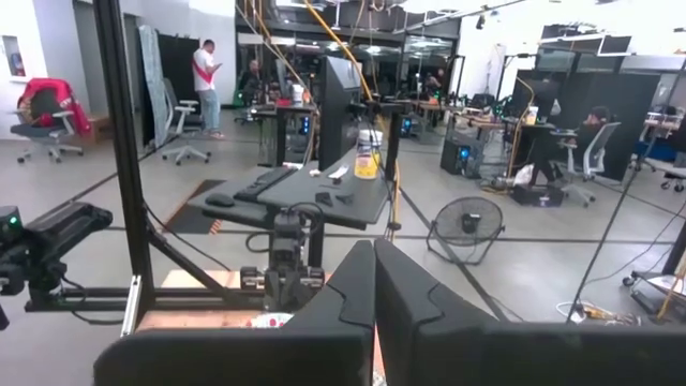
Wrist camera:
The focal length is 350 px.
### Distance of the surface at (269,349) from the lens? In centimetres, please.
3.4 centimetres

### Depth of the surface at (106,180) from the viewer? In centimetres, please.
361.8 centimetres

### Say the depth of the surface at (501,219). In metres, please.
2.871 metres

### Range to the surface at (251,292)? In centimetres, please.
94.2 centimetres

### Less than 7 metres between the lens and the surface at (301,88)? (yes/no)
Yes

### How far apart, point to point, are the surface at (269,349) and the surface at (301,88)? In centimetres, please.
419.4 centimetres

